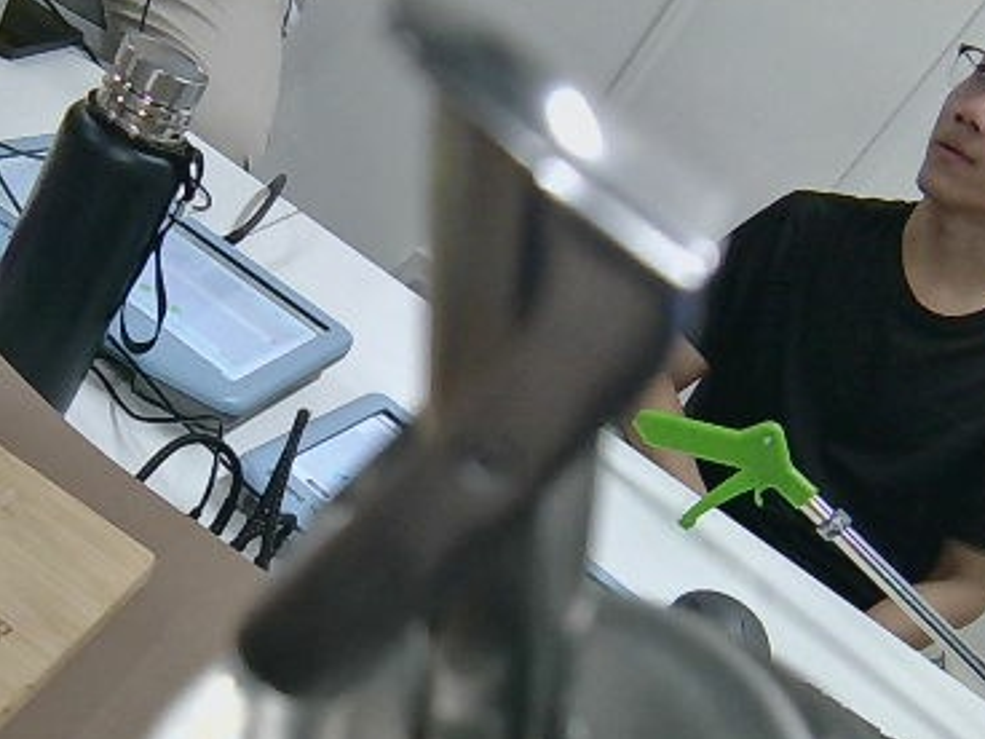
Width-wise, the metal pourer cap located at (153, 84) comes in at 44 millimeters.
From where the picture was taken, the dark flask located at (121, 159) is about 641 millimeters away.
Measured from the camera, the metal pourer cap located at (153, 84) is 636 millimeters away.
